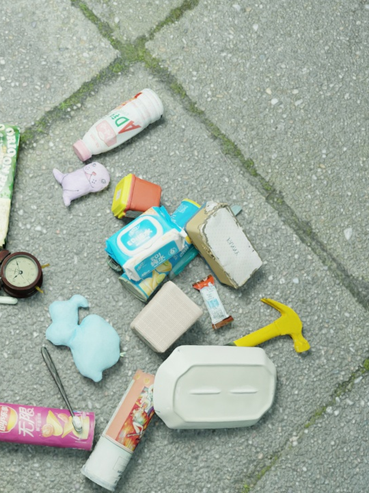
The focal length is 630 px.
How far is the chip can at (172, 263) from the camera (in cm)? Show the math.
Edges: (200, 204), (128, 291)
Physical size across the view ≈ 22.1 cm
Size in the image = sqrt((200 - 128)^2 + (291 - 204)^2) = 113 px
Distance = focal length * physical size / size in the image = 630 * 22.1 / 113 = 123.2 cm
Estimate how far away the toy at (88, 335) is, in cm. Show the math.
Edges: (51, 303), (112, 366)
Physical size across the view ≈ 16.6 cm
Size in the image = sqrt((112 - 51)^2 + (366 - 303)^2) = 88 px
Distance = focal length * physical size / size in the image = 630 * 16.6 / 88 = 118.8 cm
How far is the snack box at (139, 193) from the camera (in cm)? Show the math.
Edges: (113, 196), (160, 196)
Physical size across the view ≈ 9.4 cm
Size in the image = 160 - 113 = 47 px
Distance = focal length * physical size / size in the image = 630 * 9.4 / 47 = 126.0 cm
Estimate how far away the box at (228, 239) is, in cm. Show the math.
Edges: (200, 208), (247, 280)
Physical size across the view ≈ 16.8 cm
Size in the image = sqrt((247 - 200)^2 + (280 - 208)^2) = 86 px
Distance = focal length * physical size / size in the image = 630 * 16.8 / 86 = 123.1 cm
